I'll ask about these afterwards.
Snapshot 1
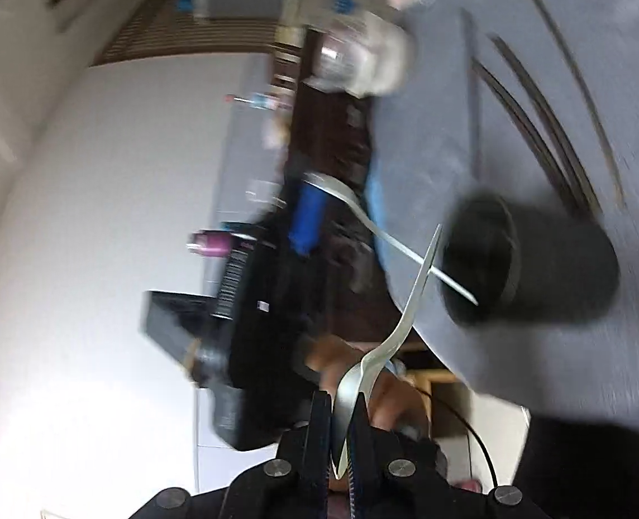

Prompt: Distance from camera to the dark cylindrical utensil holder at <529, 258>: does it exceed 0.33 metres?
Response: Nope

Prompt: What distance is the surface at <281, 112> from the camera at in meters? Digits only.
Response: 1.098

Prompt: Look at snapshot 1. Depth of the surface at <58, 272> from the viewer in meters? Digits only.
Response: 1.545

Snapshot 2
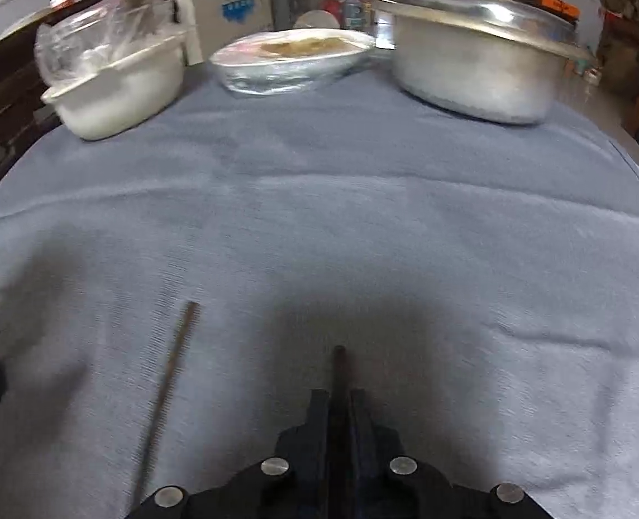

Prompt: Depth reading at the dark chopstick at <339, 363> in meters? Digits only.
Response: 0.128

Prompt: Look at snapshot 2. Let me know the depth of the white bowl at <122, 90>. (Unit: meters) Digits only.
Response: 0.272

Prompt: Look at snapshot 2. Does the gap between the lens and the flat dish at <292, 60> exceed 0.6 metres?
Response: Nope

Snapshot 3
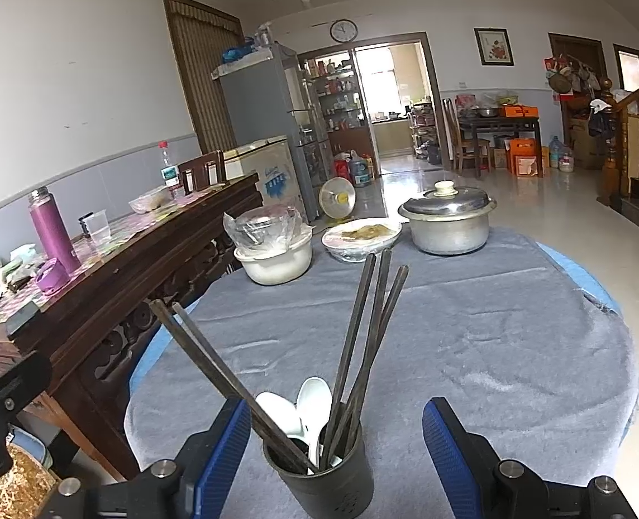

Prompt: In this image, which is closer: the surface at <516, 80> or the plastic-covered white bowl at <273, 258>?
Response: plastic-covered white bowl at <273, 258>

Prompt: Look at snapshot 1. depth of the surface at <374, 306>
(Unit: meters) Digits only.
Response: 0.634

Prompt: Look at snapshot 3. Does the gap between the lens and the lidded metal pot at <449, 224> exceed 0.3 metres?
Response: Yep

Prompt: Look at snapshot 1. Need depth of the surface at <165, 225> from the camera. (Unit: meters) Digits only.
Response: 1.715

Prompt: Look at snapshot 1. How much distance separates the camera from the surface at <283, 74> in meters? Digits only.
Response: 1.497

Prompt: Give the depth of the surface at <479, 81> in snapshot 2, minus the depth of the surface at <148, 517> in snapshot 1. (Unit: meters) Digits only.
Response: 0.183

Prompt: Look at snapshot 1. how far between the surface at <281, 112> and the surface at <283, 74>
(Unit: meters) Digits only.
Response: 0.569

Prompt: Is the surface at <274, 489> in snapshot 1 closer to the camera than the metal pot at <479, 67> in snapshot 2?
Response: Yep

